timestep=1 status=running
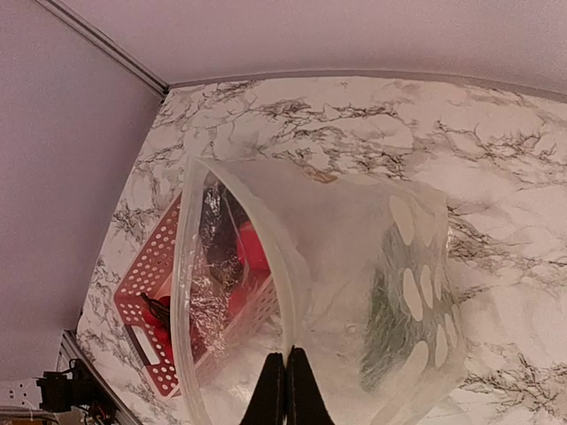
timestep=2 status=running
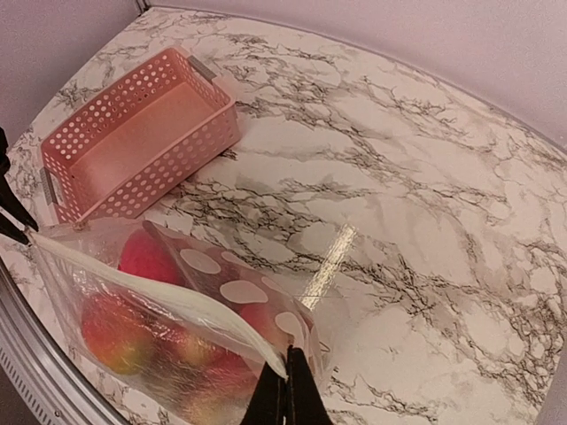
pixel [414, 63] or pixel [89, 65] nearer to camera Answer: pixel [414, 63]
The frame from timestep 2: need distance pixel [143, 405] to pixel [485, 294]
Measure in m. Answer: 0.455
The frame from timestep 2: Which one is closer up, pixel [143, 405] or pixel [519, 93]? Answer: pixel [143, 405]
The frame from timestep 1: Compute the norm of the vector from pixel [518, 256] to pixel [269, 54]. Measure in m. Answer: 0.512
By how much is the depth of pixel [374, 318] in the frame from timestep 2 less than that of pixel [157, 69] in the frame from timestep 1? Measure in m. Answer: 0.377
